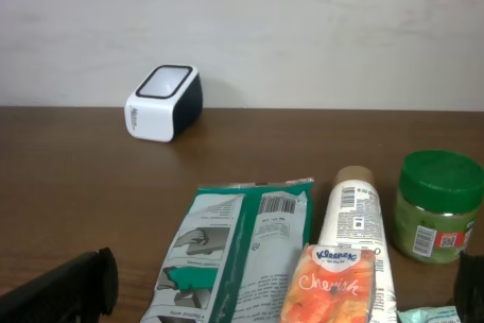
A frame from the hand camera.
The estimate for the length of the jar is 0.099 m.
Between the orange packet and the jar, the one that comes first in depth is the orange packet.
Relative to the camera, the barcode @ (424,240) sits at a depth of 0.294 m.
